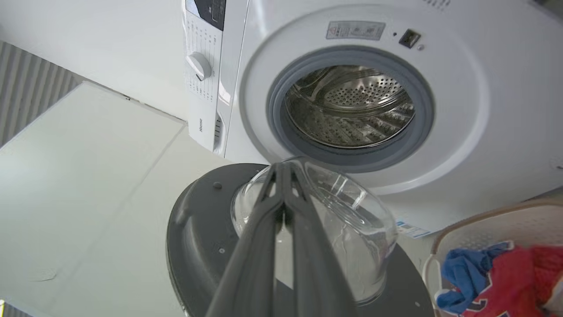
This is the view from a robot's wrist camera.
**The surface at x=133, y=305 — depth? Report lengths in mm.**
Approx. 885 mm

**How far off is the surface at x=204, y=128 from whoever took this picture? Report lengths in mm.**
Approx. 616 mm

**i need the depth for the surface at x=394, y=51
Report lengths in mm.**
Approx. 330 mm

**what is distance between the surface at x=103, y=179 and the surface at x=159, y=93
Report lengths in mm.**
Approx. 583 mm

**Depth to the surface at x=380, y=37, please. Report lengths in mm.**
Approx. 320 mm

